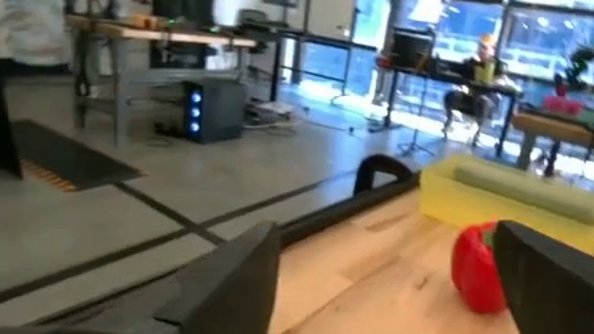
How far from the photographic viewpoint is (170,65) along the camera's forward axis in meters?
3.836

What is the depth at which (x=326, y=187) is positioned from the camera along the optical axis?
3161 millimetres

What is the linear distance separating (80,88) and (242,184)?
1778mm

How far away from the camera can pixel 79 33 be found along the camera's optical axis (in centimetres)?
332.5

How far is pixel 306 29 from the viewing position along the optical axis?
4.577 m

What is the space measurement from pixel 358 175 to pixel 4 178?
2640 millimetres

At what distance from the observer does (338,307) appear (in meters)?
0.400

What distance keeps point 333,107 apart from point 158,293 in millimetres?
5223

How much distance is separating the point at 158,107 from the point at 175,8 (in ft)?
3.468

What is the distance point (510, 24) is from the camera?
12.553 ft

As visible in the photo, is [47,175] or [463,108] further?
[463,108]

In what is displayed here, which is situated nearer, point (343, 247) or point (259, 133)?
point (343, 247)

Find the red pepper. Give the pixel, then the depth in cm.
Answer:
(476, 268), 39.0 cm

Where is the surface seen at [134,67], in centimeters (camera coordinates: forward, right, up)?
(357.6, -128.3, 79.4)

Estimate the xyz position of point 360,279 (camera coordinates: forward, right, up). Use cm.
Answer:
(44.7, 6.8, -11.9)

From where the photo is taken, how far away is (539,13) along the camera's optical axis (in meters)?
3.666

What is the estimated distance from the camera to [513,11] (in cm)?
379.7

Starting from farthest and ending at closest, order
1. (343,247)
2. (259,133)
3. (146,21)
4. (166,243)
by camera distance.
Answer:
(259,133)
(146,21)
(166,243)
(343,247)
